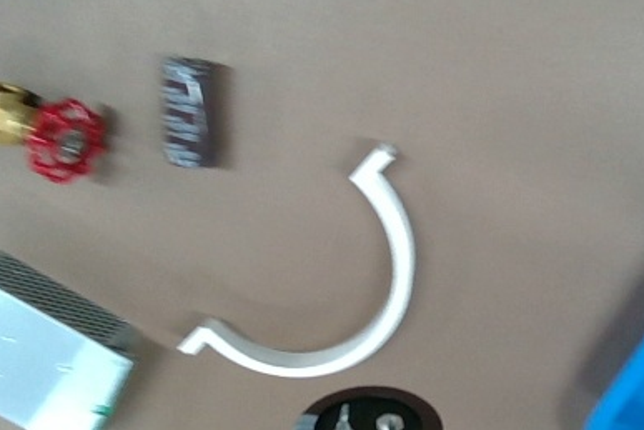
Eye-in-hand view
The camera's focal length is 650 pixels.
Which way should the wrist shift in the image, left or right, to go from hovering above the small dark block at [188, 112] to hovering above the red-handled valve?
left
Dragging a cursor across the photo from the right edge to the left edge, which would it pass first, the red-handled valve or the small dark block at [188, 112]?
the small dark block
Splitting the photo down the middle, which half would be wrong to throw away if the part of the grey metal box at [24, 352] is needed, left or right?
left
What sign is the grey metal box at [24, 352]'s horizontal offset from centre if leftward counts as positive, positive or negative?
positive
